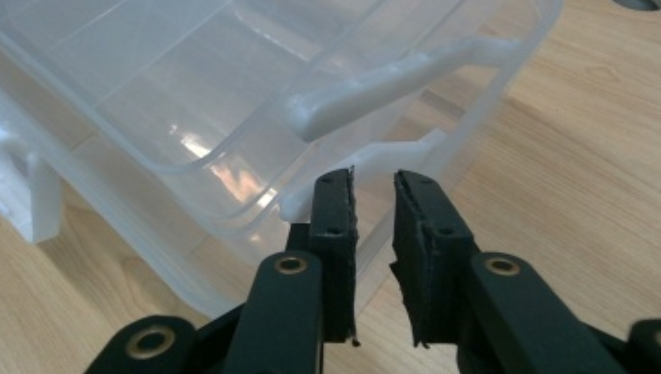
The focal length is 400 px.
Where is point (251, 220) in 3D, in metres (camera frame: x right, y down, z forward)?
(-0.044, 0.019, 0.225)

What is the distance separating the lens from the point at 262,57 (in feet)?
0.934

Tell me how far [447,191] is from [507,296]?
0.551 ft

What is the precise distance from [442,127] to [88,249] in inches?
8.67

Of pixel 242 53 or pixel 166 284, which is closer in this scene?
pixel 166 284

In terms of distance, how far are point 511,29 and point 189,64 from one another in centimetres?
23.7

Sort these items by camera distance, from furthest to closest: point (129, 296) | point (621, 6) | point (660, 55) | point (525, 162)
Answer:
point (621, 6)
point (660, 55)
point (525, 162)
point (129, 296)

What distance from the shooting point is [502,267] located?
70mm

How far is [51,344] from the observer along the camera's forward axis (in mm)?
201

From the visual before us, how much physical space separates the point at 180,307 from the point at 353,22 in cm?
22.7

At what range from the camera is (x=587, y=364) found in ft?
0.157

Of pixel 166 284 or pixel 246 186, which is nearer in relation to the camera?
pixel 166 284

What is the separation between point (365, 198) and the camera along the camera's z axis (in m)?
0.226

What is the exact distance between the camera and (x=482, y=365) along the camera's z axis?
6.6cm

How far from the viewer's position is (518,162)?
0.758 feet

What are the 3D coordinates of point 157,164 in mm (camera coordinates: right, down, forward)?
(-107, -14, 244)

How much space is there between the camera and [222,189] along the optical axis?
0.238 m

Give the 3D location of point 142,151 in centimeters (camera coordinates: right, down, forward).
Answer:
(-11.9, -2.3, 25.3)

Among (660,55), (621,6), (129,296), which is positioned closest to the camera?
(129,296)

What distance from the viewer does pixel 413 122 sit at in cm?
25.0

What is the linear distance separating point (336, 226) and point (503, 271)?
3.2 centimetres

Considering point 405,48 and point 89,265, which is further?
point 405,48

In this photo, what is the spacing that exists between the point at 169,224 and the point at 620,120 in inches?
11.04
